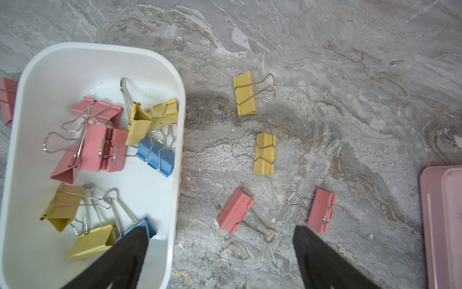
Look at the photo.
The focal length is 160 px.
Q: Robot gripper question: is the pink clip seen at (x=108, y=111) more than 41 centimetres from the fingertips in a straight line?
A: no
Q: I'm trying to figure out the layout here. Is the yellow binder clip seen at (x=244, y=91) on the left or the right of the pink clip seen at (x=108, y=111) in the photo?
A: right
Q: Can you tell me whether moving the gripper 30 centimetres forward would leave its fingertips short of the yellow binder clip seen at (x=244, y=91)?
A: no
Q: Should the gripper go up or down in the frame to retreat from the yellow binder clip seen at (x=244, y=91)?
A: down
